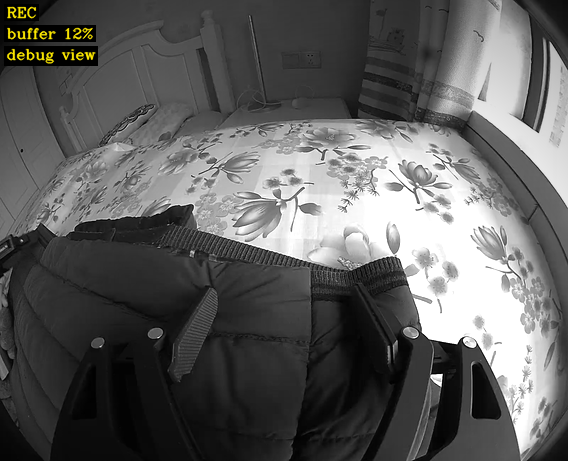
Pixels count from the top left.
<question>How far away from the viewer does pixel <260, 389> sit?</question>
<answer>8.1 centimeters</answer>
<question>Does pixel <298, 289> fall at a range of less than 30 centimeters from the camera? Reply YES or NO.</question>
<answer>YES</answer>
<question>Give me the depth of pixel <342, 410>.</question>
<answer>7.3 centimeters</answer>
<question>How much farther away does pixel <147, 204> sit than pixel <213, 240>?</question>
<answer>10.3 centimeters</answer>
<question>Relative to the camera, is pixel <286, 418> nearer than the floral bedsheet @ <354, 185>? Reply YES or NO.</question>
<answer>YES</answer>
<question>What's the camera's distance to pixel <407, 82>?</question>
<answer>47.5 centimeters</answer>
